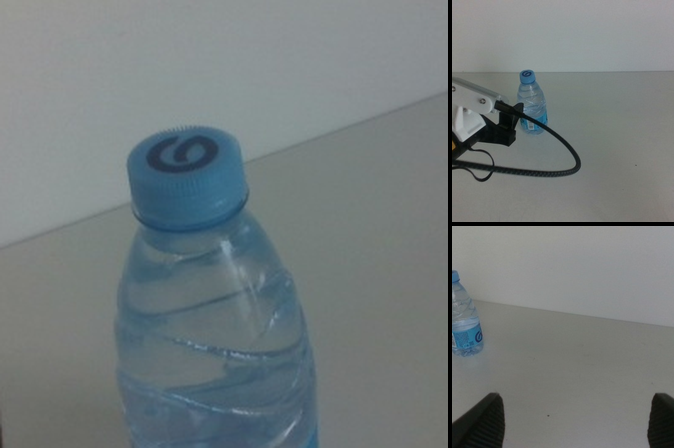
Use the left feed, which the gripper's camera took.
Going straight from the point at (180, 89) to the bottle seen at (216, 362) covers 26.8 cm.
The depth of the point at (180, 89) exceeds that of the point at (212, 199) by 25.7 cm.
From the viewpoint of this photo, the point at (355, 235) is 44.6 cm away.
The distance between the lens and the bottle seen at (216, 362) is 22.4 cm.
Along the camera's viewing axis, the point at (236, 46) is 46.3 cm out.
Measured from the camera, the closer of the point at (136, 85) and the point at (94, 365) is the point at (94, 365).
